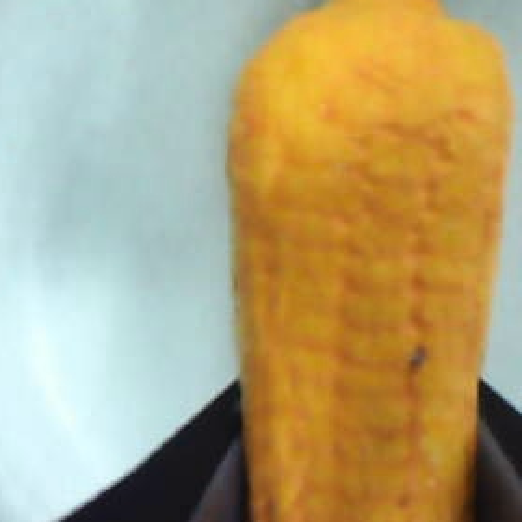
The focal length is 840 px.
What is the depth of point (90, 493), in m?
0.153
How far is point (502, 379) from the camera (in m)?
0.153
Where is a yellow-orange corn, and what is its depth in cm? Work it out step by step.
Position in the image: (374, 108)
Edges: (238, 334), (483, 334)
Size in the image = 483 - 238 = 245 px
Actual size ≈ 2.9 cm
Distance = focal length * actual size / size in the image = 840 * 2.9 / 245 = 9.9 cm
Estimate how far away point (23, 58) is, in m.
0.127
